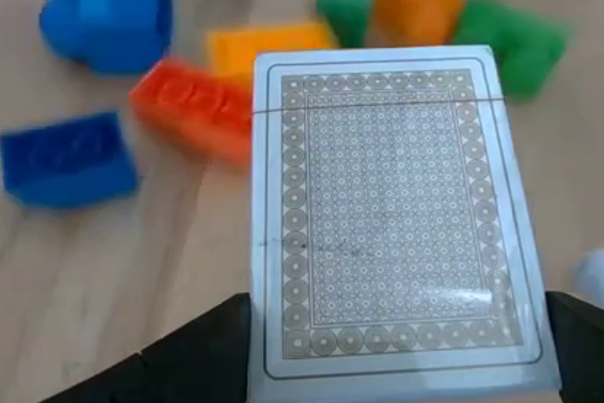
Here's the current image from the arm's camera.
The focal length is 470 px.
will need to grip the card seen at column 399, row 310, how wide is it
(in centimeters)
Best guess: 6.3 centimeters.
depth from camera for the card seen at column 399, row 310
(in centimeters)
Around 9.9 centimeters.
